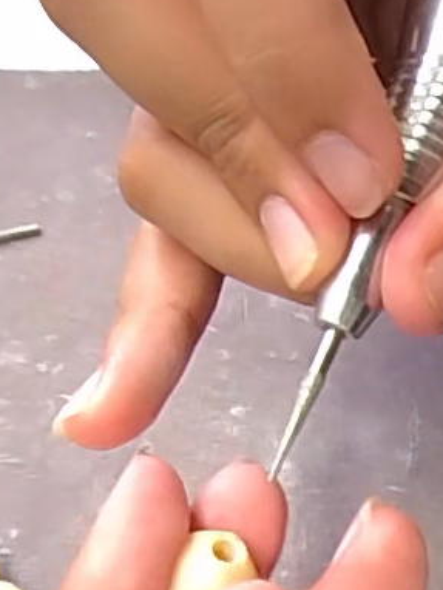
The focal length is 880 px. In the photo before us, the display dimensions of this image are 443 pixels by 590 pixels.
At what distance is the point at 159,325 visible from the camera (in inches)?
4.77

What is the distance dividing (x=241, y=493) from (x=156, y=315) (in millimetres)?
26

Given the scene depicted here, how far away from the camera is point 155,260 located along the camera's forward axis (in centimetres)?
12.8

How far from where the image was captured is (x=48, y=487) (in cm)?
18.5

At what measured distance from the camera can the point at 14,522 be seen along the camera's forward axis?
18.0cm

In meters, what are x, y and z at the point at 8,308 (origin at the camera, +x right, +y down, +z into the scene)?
(-0.050, 0.003, 0.212)

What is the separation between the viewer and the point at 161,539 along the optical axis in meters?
0.104

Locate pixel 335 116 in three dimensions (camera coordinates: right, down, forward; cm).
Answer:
(1.3, -2.0, 9.5)

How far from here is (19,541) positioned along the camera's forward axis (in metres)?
0.177

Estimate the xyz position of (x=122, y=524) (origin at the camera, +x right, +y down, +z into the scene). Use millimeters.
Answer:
(-11, 26, 104)

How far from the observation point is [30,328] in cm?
20.9

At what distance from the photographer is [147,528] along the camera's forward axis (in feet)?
0.341

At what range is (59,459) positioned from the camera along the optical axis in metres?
0.189
